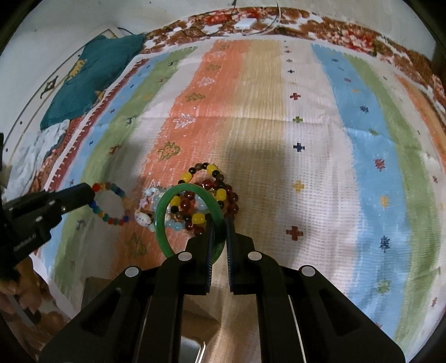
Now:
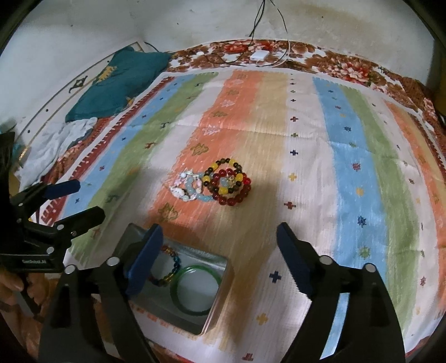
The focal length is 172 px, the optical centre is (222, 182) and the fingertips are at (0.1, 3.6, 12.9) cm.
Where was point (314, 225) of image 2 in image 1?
[327, 261]
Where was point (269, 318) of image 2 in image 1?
out of view
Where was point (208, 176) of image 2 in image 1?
[177, 197]
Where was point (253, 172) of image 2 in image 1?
[242, 181]
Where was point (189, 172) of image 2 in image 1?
[156, 188]
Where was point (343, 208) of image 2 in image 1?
[365, 232]
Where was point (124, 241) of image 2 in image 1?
[88, 299]
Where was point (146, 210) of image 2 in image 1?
[113, 242]
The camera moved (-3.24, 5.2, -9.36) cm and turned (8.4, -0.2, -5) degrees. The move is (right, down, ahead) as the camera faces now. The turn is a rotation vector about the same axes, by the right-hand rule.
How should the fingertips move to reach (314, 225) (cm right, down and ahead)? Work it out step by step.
Same point in image 1: (327, 261)
Lens distortion: too large to triangulate
Depth ≈ 22.4 cm
Right of the camera ≈ 13.8 cm
Down from the camera ≈ 6.3 cm
Offset = (right, down, depth) − fingertips = (13.8, 6.3, 22.4) − (0.1, 3.6, 12.9) = (13.7, 2.7, 9.5) cm
If I closed now, would that point be between the fingertips? no
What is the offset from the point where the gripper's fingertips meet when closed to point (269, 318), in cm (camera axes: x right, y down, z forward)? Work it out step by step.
Same point in image 1: out of view, so can't triangulate
Depth ≈ 15.5 cm
Right of the camera ≈ 5.8 cm
Down from the camera ≈ 16.6 cm
Offset = (right, down, depth) − fingertips = (5.8, 16.6, 15.5) − (0.1, 3.6, 12.9) = (5.7, 13.0, 2.6) cm
If I closed now, would that point be between the fingertips? no
